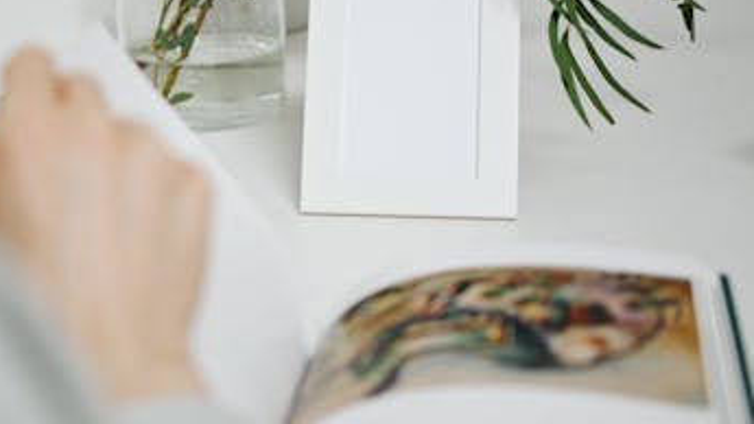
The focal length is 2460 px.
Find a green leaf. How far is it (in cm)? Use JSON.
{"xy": [564, 66], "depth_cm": 168.0}
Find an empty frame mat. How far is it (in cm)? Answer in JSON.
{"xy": [411, 77], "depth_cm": 167.6}
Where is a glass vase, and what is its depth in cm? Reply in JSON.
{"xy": [202, 12], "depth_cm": 176.1}
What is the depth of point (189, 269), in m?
1.069
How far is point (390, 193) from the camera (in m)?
1.655
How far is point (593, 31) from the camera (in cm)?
206.3
